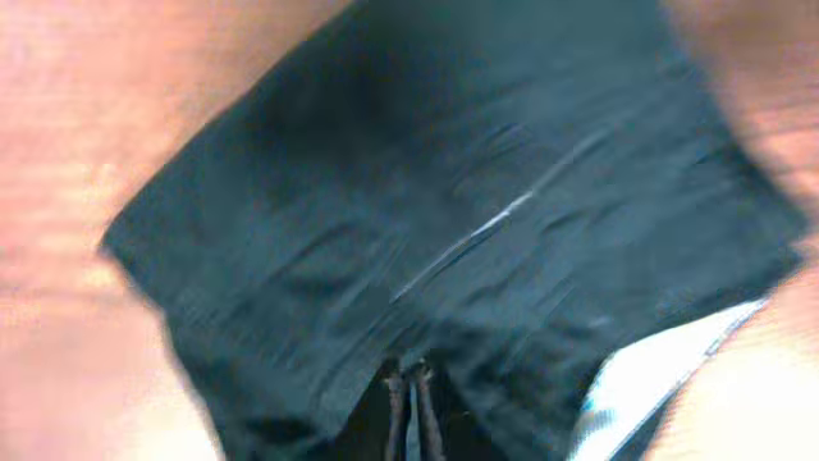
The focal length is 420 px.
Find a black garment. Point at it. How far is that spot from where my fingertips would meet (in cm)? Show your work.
Where the fingertips would meet: pixel (407, 378), depth ≈ 9.5 cm
Black garment: pixel (474, 194), depth ≈ 21.5 cm
Ahead = object depth - fingertip depth = 21.5 - 9.5 = 12.0 cm
Right of the fingertips ≈ 3.3 cm
Down from the fingertips ≈ -5.3 cm
Total distance = sqrt(ahead^2 + right^2 + down^2) = sqrt(12.0^2 + 3.3^2 + (-5.3)^2) = 13.5 cm
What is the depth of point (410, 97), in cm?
21.0
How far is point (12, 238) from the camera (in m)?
0.189
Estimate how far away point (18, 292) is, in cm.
19.0
